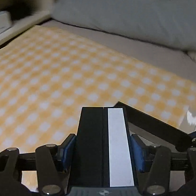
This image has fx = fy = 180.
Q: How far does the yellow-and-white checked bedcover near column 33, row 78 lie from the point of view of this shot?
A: The camera is 0.426 meters from the yellow-and-white checked bedcover near column 33, row 78.
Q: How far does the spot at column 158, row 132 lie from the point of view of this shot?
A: The camera is 0.269 meters from the spot at column 158, row 132.
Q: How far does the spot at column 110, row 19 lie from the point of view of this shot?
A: The camera is 0.535 meters from the spot at column 110, row 19.
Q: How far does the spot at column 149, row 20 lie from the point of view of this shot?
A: The camera is 0.482 meters from the spot at column 149, row 20.
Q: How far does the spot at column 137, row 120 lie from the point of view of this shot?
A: The camera is 0.284 meters from the spot at column 137, row 120.
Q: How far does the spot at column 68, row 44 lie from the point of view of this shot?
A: The camera is 0.527 meters from the spot at column 68, row 44.
